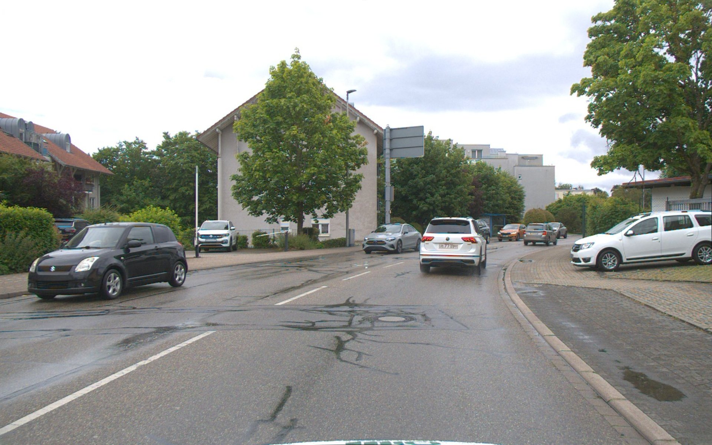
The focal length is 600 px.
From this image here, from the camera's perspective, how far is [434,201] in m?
49.4

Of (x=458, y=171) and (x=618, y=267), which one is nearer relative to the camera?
(x=618, y=267)

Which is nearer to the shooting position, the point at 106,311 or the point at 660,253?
the point at 106,311

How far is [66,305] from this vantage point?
11.2 meters

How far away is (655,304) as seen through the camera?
403 inches

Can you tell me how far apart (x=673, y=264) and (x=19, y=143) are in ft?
180

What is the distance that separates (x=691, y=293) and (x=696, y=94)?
14491 millimetres

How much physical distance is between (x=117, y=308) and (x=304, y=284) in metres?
4.86

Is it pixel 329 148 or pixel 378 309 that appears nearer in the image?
pixel 378 309

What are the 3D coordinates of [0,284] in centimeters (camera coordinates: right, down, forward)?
(-839, 146, 1391)

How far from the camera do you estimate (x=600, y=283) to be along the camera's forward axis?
13.9m

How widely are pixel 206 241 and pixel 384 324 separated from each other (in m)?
21.3

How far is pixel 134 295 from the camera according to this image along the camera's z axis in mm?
12334

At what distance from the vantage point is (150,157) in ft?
261

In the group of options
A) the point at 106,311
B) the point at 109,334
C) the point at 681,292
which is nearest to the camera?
the point at 109,334

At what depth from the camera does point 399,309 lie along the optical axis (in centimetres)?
1062

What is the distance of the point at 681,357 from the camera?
6.78m

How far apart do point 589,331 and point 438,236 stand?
8673 mm

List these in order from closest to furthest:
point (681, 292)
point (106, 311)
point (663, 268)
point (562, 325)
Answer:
1. point (562, 325)
2. point (106, 311)
3. point (681, 292)
4. point (663, 268)

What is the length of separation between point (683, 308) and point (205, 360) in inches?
304

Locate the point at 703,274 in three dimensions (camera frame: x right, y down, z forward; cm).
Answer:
(819, 127, 1437)

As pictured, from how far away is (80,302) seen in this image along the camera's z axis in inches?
444

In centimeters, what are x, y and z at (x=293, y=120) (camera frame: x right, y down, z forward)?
(-403, -552, 3514)
